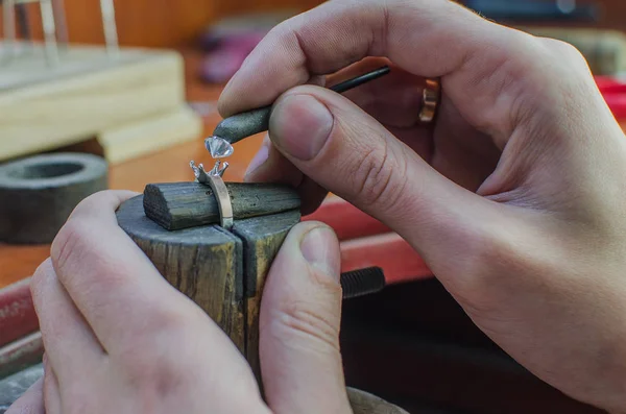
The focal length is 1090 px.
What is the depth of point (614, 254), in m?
0.279
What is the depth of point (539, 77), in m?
0.289
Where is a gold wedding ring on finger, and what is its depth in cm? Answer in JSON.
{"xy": [430, 100], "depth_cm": 34.2}
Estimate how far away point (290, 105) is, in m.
0.283
